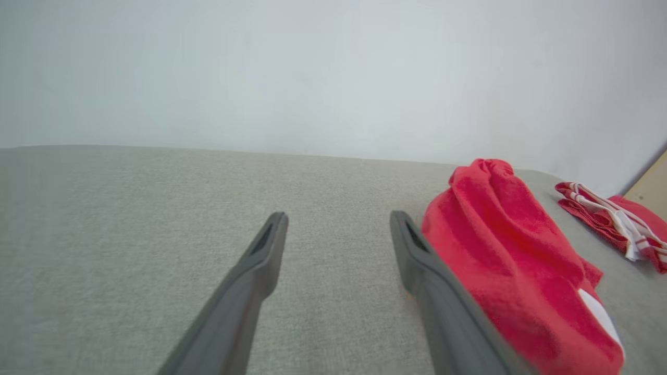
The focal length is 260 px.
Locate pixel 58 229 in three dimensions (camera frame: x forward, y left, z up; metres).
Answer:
(0.204, 0.227, -0.041)

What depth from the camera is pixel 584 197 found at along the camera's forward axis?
393 mm

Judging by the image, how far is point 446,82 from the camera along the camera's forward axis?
1.915ft

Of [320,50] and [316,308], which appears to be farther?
[320,50]

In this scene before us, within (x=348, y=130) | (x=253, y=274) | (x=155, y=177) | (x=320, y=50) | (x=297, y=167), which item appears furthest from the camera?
(x=348, y=130)

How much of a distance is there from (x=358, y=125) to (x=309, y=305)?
469mm

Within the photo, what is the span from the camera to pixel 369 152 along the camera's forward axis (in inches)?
25.24

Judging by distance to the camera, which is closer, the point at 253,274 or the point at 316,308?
the point at 253,274

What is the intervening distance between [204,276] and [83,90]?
0.47 m

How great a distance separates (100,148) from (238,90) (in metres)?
0.24

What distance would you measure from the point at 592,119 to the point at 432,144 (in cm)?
57.1

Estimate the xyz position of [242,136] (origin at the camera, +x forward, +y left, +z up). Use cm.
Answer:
(54.1, 18.6, 9.3)

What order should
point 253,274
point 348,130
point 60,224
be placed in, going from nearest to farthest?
point 253,274 → point 60,224 → point 348,130

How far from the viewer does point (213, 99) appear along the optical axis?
490mm

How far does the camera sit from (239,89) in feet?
1.61

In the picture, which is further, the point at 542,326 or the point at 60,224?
the point at 60,224

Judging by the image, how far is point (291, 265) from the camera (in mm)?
212

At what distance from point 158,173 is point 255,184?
0.11 metres

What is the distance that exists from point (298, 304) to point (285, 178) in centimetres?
17.0

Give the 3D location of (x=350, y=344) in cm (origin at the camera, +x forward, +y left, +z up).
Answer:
(17.0, -1.3, -10.9)

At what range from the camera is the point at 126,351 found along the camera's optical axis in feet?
0.47

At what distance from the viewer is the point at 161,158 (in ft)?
1.09

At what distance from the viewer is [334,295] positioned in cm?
19.6
